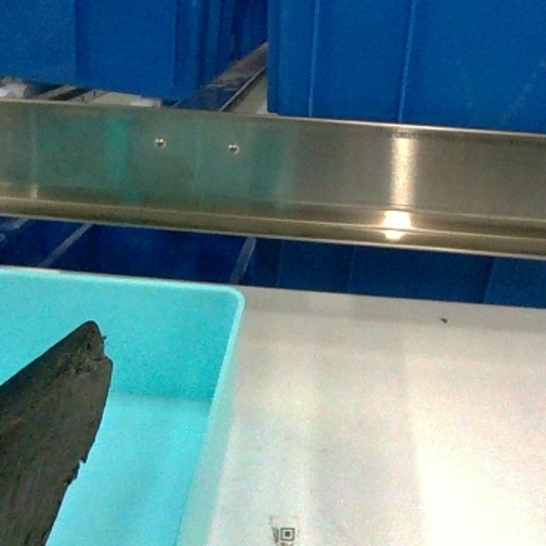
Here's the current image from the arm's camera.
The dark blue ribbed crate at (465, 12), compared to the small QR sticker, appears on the right side in the image.
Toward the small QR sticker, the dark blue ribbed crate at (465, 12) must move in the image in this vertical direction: down.
